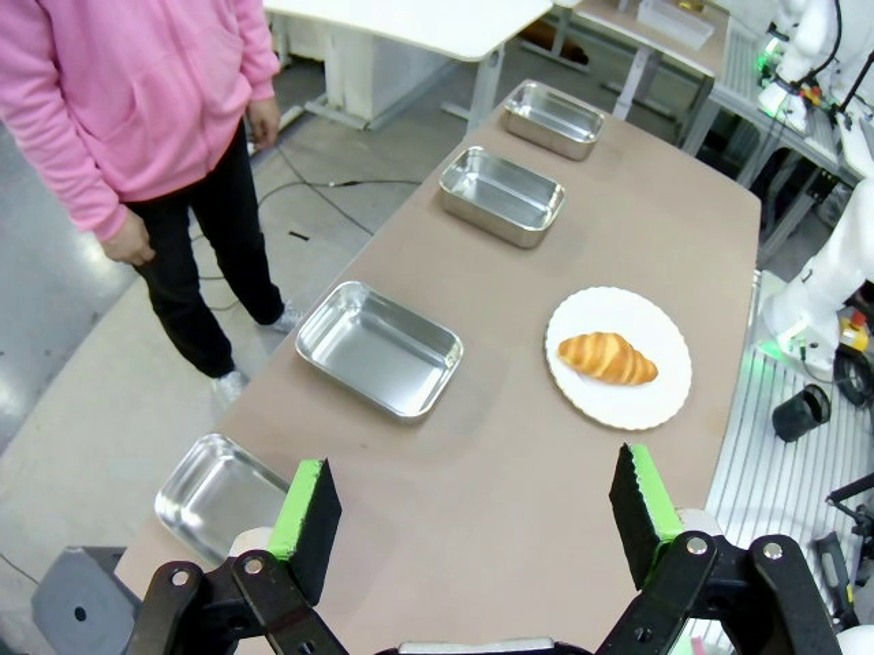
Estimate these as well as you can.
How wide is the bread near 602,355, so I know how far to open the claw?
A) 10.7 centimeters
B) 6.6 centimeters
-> B)
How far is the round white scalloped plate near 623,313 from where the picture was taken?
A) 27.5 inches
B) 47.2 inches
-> A)
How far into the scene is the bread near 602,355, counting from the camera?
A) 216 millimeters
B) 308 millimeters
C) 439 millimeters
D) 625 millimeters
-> D)
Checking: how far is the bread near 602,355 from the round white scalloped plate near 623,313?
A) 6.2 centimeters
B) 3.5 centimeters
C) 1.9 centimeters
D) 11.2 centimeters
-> D)
